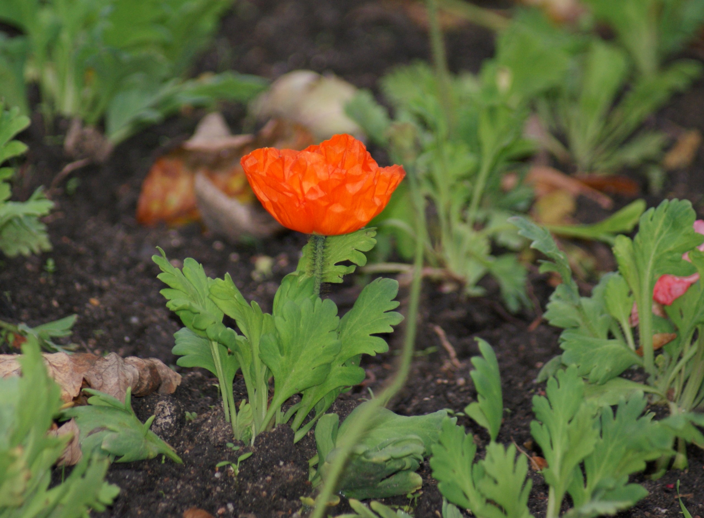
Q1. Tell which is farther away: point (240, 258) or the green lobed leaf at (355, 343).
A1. Point (240, 258).

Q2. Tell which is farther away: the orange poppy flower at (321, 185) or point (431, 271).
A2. Point (431, 271).

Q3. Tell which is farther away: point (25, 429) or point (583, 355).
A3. Point (583, 355).

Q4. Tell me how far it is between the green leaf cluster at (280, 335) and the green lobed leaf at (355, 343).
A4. 0.04 m.

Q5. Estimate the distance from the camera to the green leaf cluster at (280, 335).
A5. 0.47 m.

